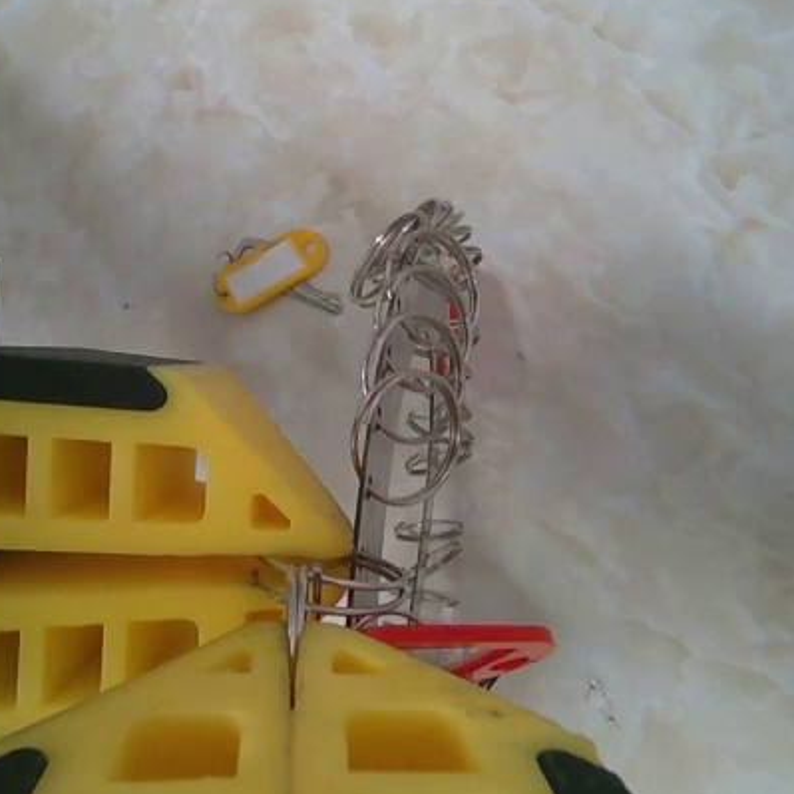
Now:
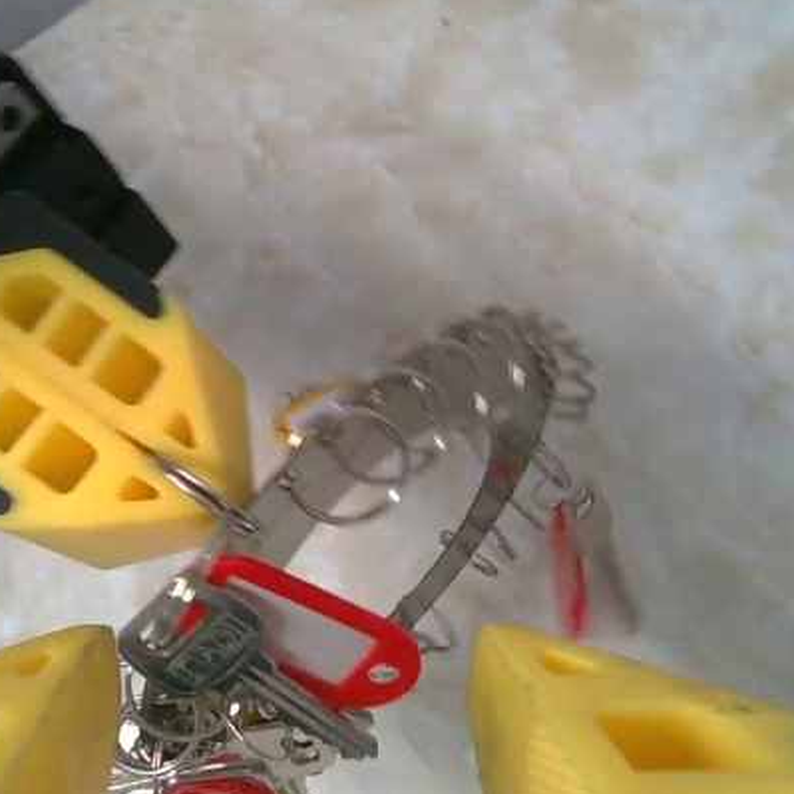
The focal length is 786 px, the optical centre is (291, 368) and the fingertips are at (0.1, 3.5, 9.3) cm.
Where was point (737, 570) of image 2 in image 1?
[704, 418]
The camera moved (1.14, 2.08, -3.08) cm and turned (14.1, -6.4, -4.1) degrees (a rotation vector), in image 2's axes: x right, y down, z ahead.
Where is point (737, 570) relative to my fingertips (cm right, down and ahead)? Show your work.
In image 1: (704, 418)
Lens distortion: small
With the camera's turn undone = (704, 418) rotated by (-14.1, 6.4, 4.1) degrees = (838, 668)
Parallax in x = 838 − 737 = 101 px
Pixels from centre = 838 − 291 = 547 px
Depth = (focal length × move right − pixels from centre × move ahead) / parallax = (786 × 1.14 − 547 × (-3.08)) / 101 = (896.04 − (-1684.76)) / 101 = 2580.8 / 101 = 25.6 cm
Right of the camera ≈ 14.8 cm
Down from the camera ≈ 6.6 cm
From the fingertips = (right, down, depth) − fingertips = (14.8, 6.6, 25.6) − (0.1, 3.5, 9.3) = (14.7, 3.1, 16.3) cm
If I closed now, would that point be between the fingertips? no
